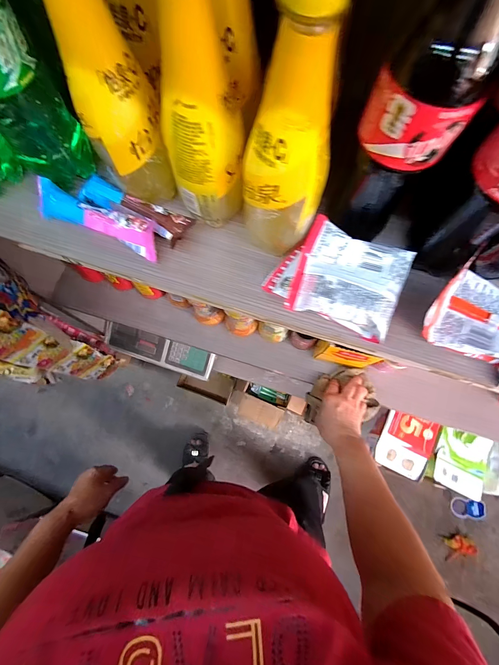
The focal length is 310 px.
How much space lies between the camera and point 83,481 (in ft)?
1.603

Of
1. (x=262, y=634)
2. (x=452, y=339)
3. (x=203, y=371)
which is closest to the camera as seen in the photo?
(x=262, y=634)

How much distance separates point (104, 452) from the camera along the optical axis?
1.251 m

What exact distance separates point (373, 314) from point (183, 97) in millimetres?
216

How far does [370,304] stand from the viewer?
0.270 m

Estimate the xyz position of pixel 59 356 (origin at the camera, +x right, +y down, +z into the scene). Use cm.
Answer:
(-38.9, 4.9, 62.8)

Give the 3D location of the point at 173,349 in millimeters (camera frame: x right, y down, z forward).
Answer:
(-215, 48, 866)

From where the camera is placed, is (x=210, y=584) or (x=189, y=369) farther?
(x=189, y=369)

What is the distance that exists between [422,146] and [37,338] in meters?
0.616

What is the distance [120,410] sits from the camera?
4.122 feet

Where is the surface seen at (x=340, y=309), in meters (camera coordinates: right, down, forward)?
(0.081, -0.020, 0.272)

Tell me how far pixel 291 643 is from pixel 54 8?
397mm

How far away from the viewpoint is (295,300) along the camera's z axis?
284 mm

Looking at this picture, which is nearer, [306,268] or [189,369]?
[306,268]

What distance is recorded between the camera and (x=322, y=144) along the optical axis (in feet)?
0.675

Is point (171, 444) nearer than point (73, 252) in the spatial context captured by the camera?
No

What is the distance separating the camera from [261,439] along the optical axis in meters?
1.242

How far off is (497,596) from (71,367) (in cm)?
154.4

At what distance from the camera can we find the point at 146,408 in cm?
127.6

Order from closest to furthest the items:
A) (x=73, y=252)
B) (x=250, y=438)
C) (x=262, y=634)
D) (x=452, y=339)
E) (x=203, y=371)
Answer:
(x=262, y=634)
(x=452, y=339)
(x=73, y=252)
(x=203, y=371)
(x=250, y=438)

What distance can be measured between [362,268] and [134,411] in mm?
1210

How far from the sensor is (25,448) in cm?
124.4

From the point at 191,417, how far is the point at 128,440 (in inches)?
10.47
